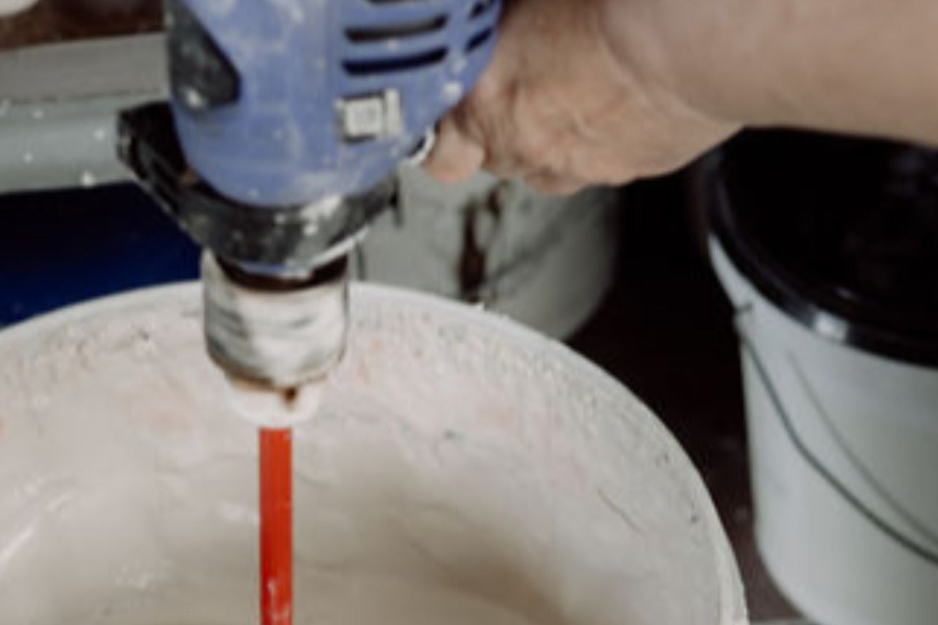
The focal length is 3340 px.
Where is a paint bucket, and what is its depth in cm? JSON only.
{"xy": [876, 370], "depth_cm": 183.5}
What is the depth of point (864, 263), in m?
1.952
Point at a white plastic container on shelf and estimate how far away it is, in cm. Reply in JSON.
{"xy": [497, 248], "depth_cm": 200.4}
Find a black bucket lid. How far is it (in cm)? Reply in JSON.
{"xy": [887, 243], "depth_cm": 196.7}
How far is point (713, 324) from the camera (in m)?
2.239
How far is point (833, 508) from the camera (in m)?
1.952
